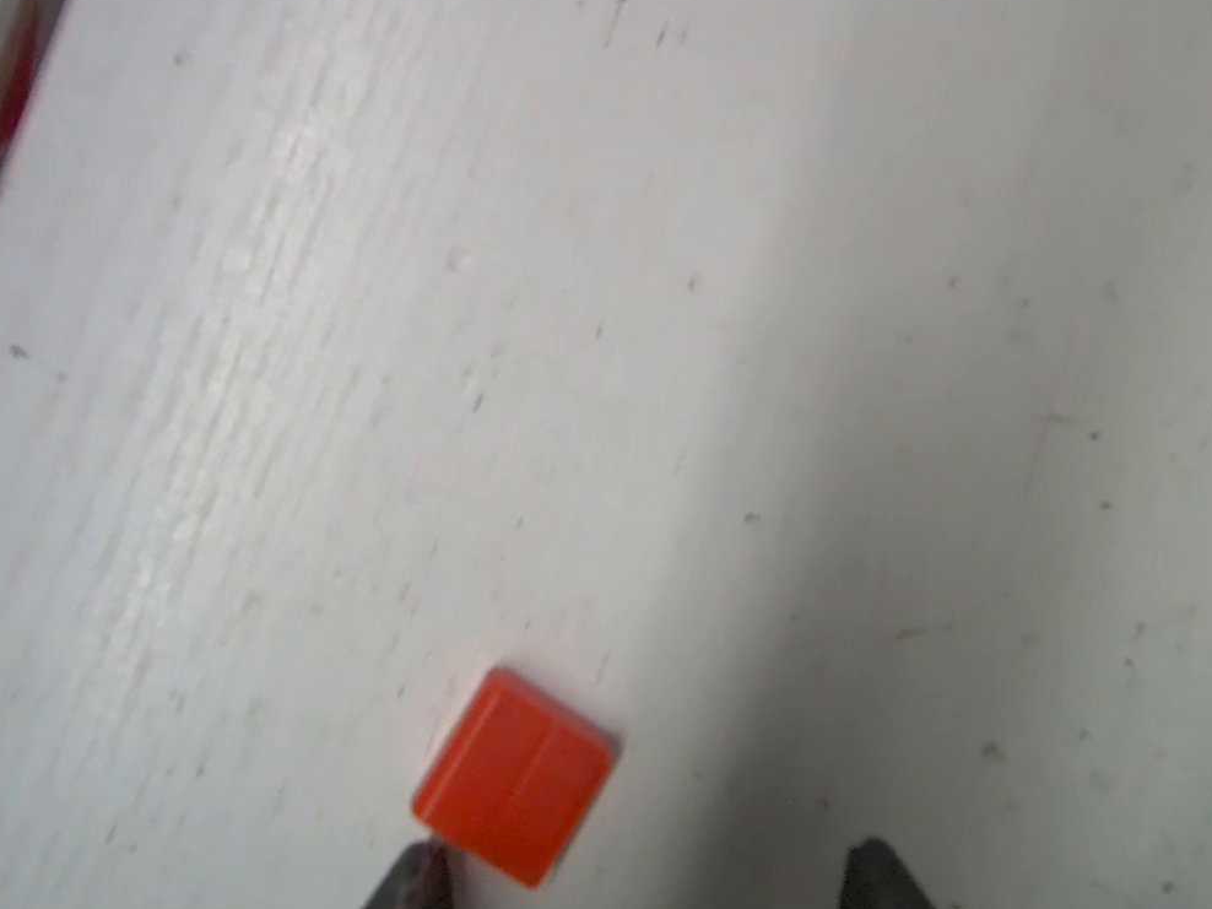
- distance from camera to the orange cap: 3.6 in
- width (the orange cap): 0.7 in
